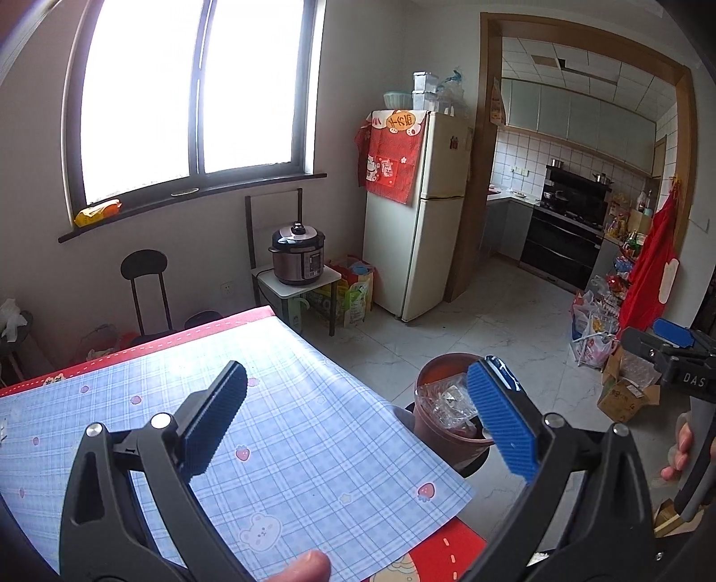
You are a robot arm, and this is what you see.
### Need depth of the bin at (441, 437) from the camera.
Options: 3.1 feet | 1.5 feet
1.5 feet

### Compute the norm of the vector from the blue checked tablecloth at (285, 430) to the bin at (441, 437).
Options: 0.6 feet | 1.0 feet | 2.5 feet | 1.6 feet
1.0 feet

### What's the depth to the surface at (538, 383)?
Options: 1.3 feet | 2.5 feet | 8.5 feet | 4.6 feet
4.6 feet

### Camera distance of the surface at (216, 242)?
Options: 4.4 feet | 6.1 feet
4.4 feet

